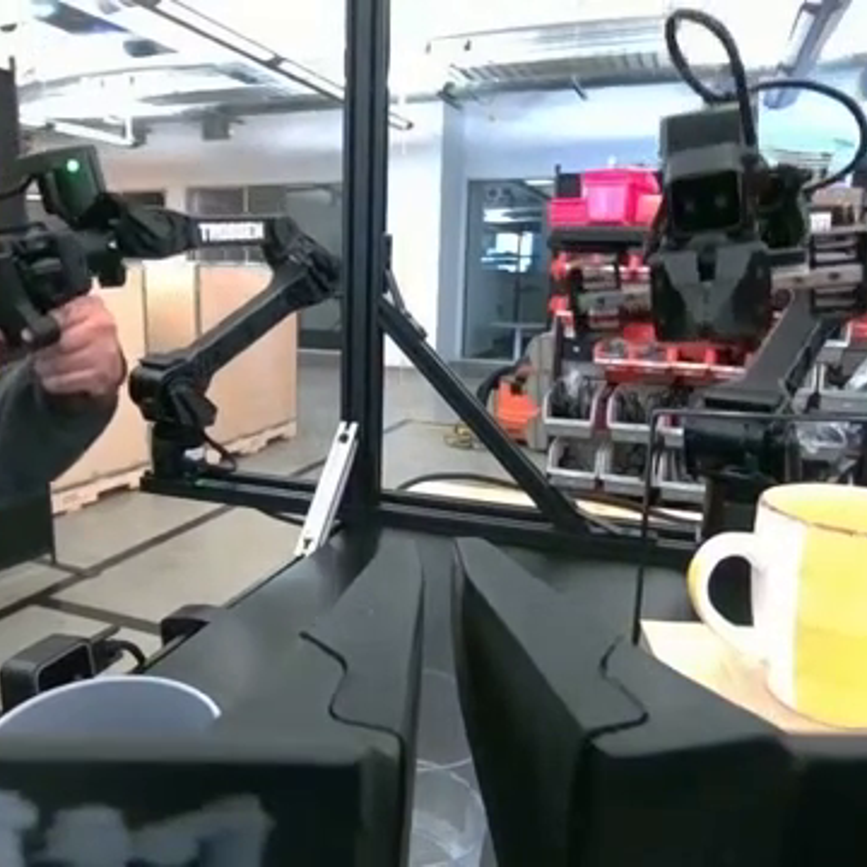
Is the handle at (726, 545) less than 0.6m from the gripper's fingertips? yes
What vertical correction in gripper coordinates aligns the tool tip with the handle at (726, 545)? down by 0.134m
